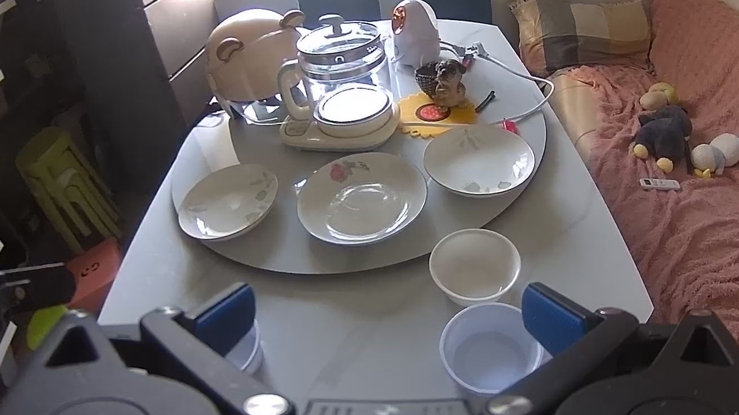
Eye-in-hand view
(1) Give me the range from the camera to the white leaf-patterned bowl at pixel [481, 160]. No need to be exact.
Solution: It's about 71 centimeters away.
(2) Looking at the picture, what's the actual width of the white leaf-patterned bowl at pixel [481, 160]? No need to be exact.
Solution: 18 centimeters or so.
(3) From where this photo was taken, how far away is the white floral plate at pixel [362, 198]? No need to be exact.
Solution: Somewhere near 65 centimeters.
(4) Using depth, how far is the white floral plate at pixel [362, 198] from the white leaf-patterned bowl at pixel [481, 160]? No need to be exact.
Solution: About 22 centimeters apart.
